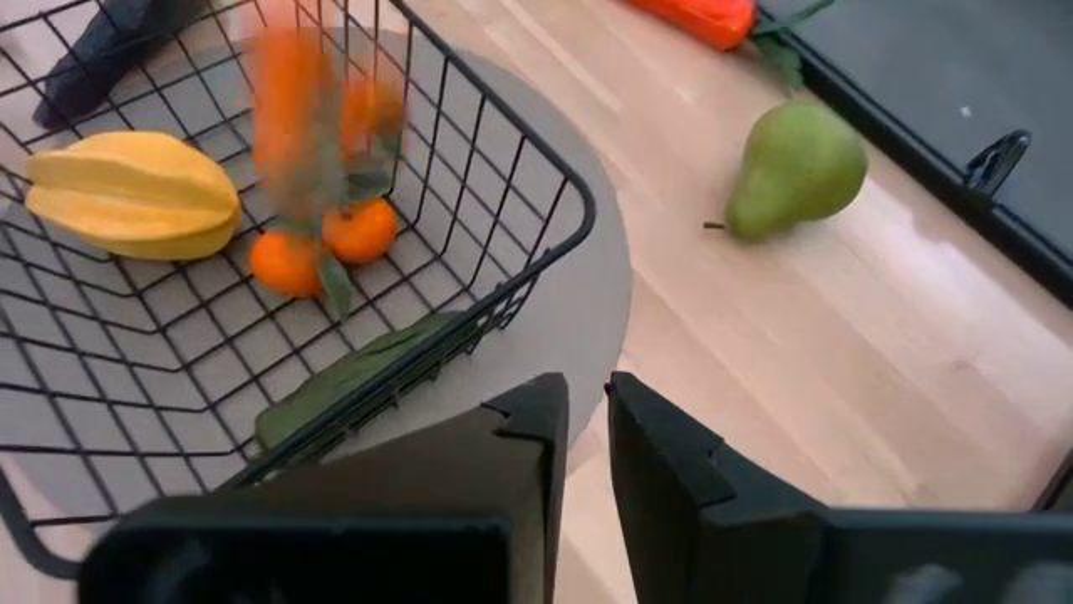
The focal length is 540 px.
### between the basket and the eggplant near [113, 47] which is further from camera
The eggplant

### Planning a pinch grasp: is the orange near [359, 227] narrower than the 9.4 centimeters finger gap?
Yes

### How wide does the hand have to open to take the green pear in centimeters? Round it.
8 centimeters

